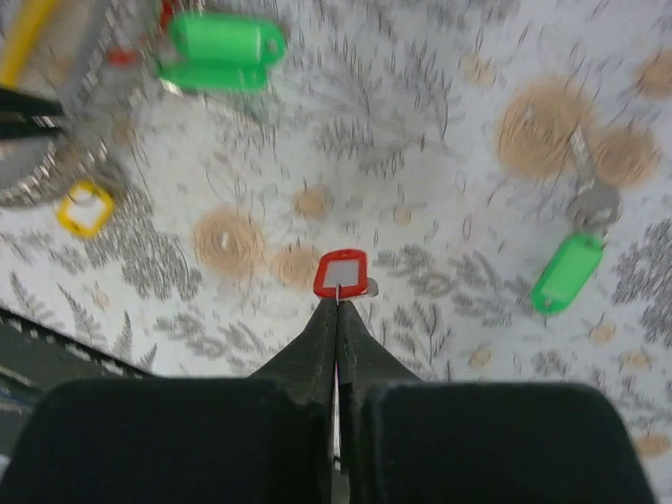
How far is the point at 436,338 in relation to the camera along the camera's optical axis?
0.240m

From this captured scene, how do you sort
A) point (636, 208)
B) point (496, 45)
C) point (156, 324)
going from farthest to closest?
1. point (156, 324)
2. point (636, 208)
3. point (496, 45)

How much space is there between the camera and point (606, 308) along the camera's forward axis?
225 mm

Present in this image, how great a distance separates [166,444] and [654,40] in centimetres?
23.7

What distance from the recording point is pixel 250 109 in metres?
0.202

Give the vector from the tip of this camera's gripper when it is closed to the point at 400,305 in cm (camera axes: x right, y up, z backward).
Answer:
(3.5, -0.9, -8.5)

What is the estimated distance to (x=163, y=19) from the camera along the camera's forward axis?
0.184 meters

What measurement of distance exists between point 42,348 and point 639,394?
375 mm

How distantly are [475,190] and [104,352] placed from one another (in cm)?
24.7

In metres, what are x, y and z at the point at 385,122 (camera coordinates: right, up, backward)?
(0.022, 0.065, -0.199)

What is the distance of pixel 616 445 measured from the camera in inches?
1.22

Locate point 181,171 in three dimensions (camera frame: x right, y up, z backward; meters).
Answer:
(-0.084, 0.045, -0.216)

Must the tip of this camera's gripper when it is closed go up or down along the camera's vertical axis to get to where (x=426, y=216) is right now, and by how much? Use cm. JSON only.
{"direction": "up", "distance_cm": 3.9}

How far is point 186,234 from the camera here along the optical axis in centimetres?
22.9

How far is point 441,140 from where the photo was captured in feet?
0.657

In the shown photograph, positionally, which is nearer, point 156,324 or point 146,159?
point 146,159

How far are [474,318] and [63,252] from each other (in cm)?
24.2

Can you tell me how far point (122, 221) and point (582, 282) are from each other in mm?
253

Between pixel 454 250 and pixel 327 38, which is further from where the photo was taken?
pixel 454 250

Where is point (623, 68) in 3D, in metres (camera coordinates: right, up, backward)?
(0.127, 0.085, -0.183)

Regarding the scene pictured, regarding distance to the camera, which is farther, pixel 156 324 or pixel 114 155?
pixel 156 324

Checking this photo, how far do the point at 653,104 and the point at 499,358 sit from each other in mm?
150

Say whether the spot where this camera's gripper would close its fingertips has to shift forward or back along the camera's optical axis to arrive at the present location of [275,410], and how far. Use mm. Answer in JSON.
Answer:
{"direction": "back", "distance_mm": 114}

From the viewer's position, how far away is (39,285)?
249mm

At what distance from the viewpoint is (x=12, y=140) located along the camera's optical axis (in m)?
0.136

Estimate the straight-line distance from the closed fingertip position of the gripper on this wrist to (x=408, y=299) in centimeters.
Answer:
9.2

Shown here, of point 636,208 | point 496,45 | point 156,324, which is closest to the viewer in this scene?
point 496,45
